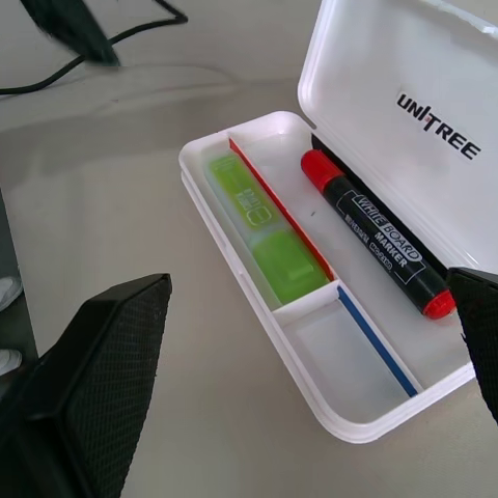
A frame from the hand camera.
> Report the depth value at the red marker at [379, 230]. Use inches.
8.4
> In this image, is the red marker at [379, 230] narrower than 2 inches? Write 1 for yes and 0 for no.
1
